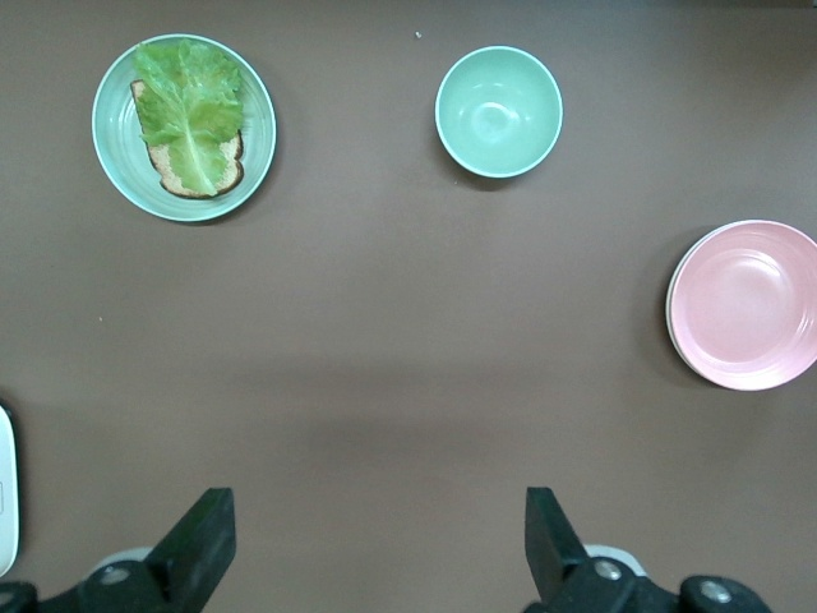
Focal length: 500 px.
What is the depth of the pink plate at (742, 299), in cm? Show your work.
Actual span: about 19.6 cm
Edge pixels: (741, 221), (741, 388)
Apparent span = 388 - 221 = 167 px
Distance from the camera = focal length * actual span / apparent span = 500 * 19.6 / 167 = 58.7 cm
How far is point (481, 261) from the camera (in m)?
0.583
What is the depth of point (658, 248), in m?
0.586
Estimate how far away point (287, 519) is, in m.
0.610
